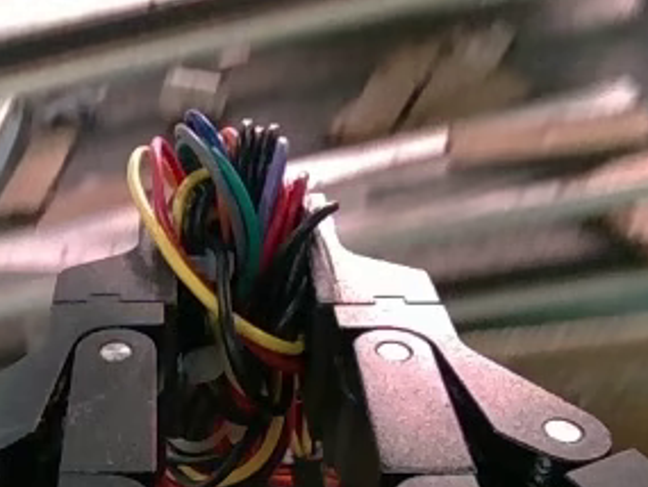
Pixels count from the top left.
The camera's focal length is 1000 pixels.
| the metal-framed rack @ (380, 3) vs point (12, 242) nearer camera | The metal-framed rack @ (380, 3) |
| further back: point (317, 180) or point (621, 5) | Point (621, 5) |
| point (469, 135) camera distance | 1.39 m |
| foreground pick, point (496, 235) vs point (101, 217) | Point (496, 235) |
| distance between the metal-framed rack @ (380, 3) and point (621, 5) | 0.77 m |
